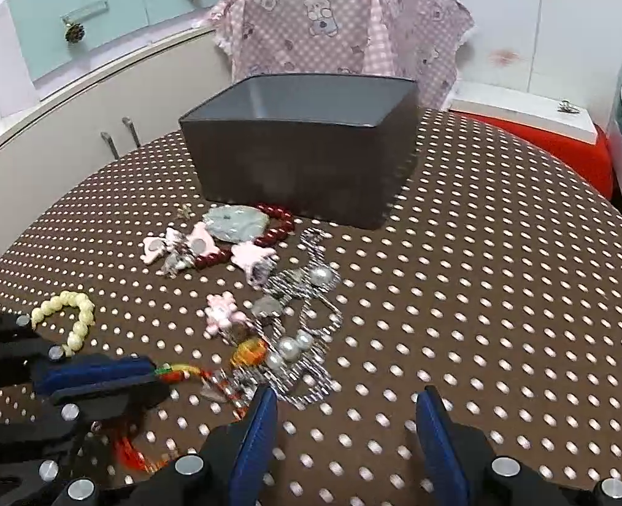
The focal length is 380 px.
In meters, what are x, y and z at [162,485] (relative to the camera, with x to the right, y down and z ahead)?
(-0.033, 0.048, 0.065)

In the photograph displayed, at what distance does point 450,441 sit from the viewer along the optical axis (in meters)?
0.082

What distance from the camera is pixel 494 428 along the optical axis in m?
0.127

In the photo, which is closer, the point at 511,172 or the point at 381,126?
the point at 381,126

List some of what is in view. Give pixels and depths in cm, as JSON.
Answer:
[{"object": "white cabinet", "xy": [40, 128], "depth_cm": 61.1}, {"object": "pink covered chair", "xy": [346, 32], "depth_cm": 85.0}, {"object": "brown polka-dot cloth", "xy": [500, 281], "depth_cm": 18.4}]

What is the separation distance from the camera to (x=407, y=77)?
38.97 inches

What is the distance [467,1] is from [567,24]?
41.1 cm

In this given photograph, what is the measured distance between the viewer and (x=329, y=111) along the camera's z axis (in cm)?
20.6

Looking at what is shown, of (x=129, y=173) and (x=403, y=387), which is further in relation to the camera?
(x=129, y=173)

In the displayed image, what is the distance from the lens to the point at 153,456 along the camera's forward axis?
0.138 meters

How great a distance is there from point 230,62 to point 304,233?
1.020 metres

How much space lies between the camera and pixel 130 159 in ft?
1.247

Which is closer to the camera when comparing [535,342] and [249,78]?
[535,342]

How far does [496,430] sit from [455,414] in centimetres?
1.9

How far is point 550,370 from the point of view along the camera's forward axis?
0.142 meters

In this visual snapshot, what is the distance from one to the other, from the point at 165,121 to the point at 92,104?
0.230 metres

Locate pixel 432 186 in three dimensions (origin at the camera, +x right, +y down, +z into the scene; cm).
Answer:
(8.4, -4.8, 25.6)

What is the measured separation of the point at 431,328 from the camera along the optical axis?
0.556 feet
